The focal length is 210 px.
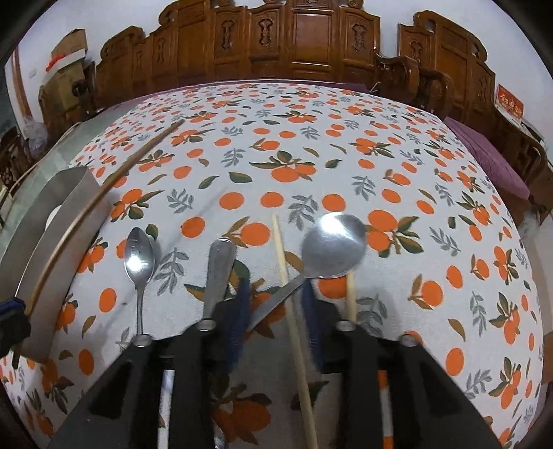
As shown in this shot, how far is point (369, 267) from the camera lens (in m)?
0.138

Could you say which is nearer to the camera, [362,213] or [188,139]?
[362,213]

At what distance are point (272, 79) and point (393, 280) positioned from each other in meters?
1.122

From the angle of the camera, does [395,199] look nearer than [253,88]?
Yes

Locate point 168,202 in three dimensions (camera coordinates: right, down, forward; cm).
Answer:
(-10.1, -2.9, 18.3)

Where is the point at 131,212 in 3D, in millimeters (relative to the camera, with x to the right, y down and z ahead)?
(-144, -21, 177)

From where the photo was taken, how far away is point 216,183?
0.195m

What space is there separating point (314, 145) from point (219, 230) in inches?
6.05

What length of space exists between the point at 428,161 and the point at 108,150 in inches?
20.71

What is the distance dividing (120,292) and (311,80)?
1.161m

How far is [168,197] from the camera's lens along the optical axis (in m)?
0.188

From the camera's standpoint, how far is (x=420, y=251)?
143 millimetres

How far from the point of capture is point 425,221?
0.162 m

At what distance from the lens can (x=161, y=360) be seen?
62 mm

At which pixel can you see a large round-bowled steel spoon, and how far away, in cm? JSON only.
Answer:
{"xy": [334, 246], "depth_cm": 13.7}

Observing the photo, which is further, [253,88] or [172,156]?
[253,88]

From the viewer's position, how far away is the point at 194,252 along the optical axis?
14.9cm

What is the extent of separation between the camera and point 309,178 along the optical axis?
0.196 meters
